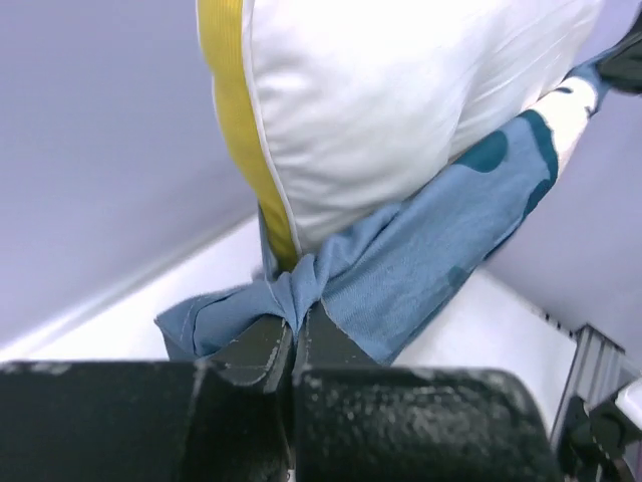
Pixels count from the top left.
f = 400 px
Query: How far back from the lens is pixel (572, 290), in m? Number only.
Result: 0.869
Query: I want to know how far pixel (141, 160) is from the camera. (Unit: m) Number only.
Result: 0.524
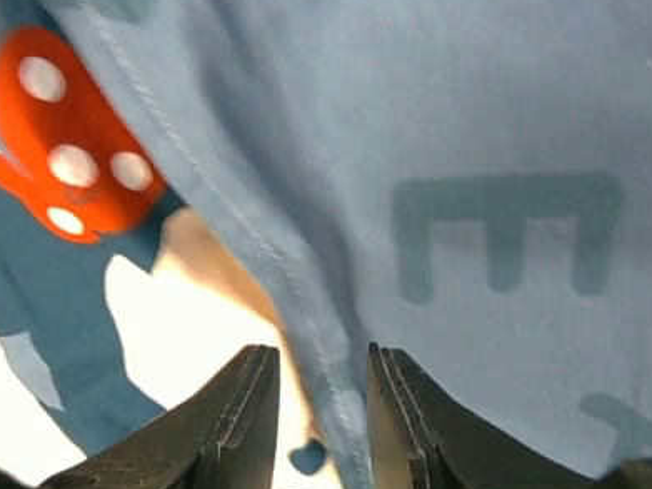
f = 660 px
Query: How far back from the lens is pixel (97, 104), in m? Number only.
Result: 0.157
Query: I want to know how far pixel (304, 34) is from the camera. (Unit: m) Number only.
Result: 0.155
